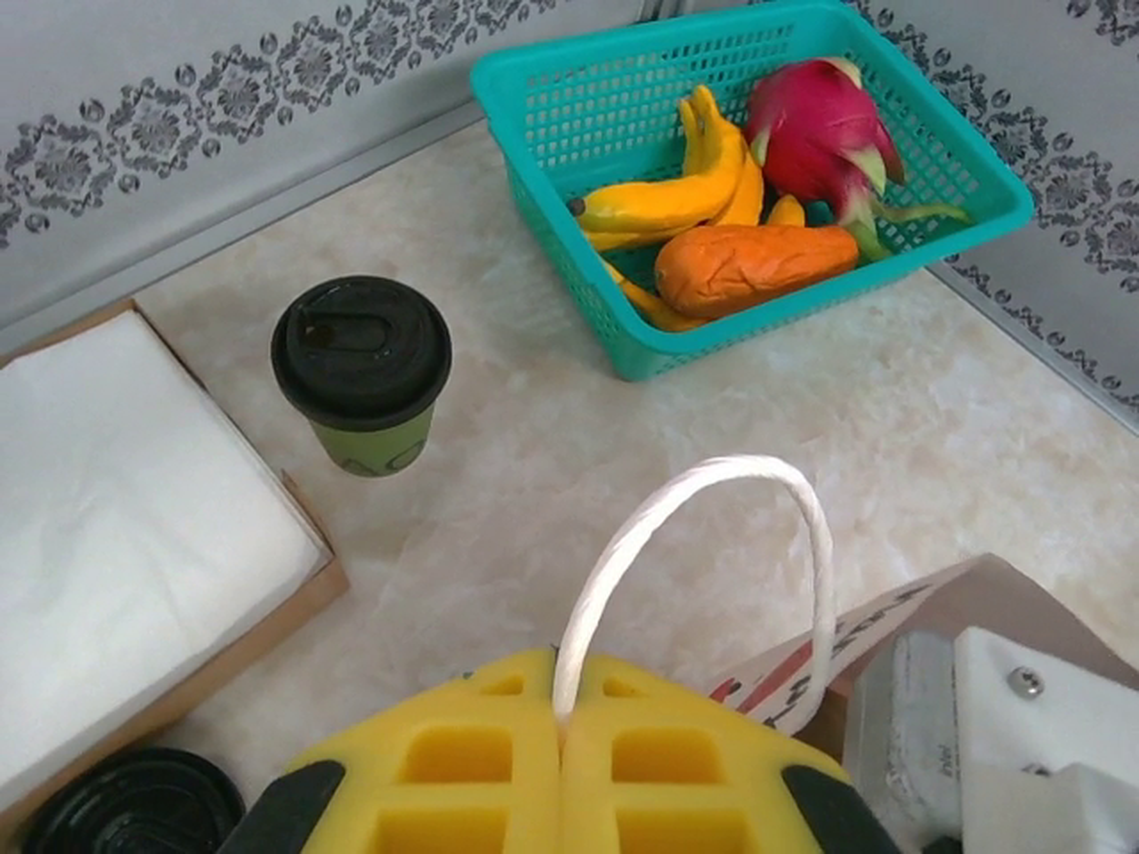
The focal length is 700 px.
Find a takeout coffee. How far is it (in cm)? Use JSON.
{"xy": [362, 370], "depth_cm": 33.6}
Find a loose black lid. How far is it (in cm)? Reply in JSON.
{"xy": [125, 810], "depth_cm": 32.4}
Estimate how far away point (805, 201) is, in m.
0.570
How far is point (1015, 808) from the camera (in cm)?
10.4
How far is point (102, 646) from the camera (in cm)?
33.3
